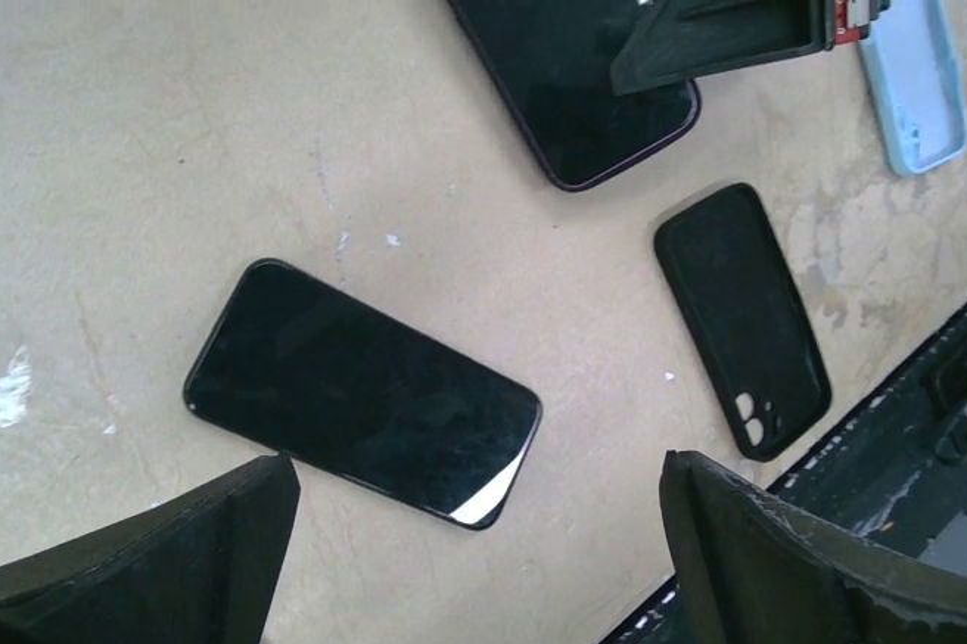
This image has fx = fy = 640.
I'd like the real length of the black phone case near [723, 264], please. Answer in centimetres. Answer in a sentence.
Physically, the black phone case near [723, 264] is about 15 centimeters in length.
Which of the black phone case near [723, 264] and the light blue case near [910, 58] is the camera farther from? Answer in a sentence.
Comparing the light blue case near [910, 58] and the black phone case near [723, 264], the more distant object is the light blue case.
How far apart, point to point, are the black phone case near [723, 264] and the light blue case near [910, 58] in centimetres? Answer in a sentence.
The distance from the black phone case near [723, 264] to the light blue case near [910, 58] is 22 centimeters.
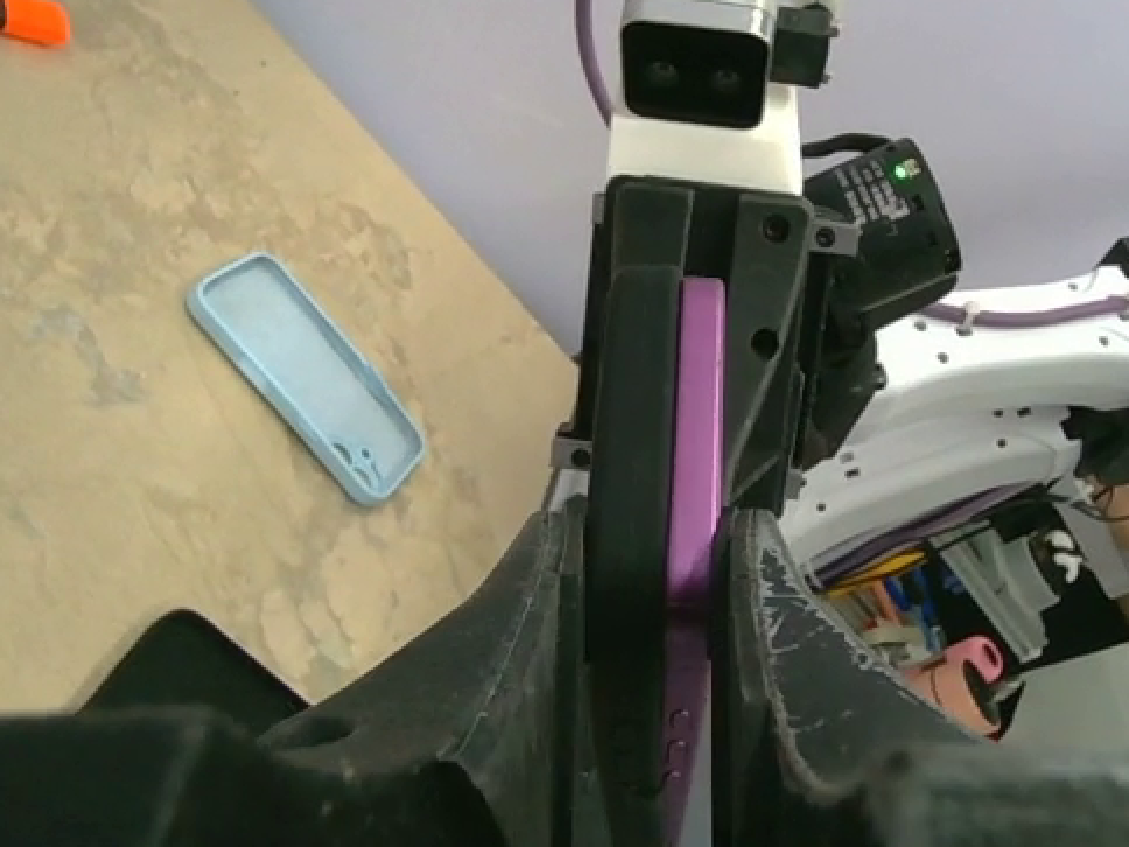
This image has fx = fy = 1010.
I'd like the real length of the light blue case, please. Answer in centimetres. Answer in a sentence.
Physically, the light blue case is about 15 centimeters in length.
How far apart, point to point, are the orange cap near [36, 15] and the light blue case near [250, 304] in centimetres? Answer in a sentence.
The distance from the orange cap near [36, 15] to the light blue case near [250, 304] is 18 centimeters.
